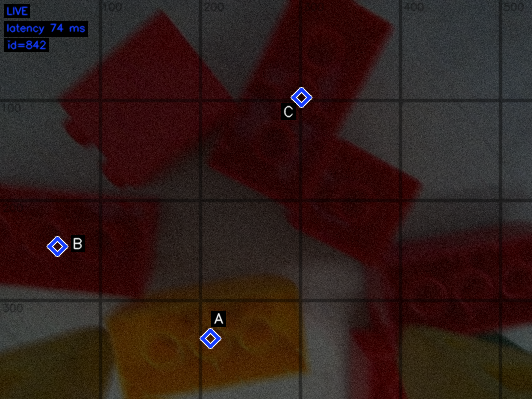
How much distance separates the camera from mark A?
about 123 mm
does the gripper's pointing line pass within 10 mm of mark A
no
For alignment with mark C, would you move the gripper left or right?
right
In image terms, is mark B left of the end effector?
yes
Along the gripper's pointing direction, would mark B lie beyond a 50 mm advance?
no
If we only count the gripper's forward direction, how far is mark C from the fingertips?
about 48 mm
